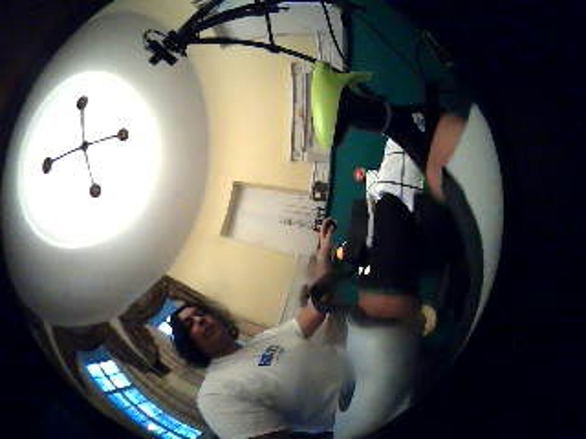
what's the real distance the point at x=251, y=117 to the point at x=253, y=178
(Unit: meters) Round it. 1.5 meters
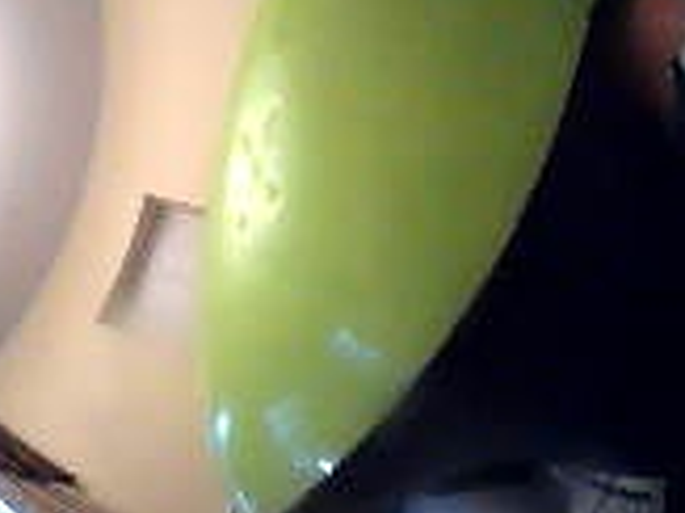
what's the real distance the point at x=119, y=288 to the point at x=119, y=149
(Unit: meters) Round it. 1.6 meters
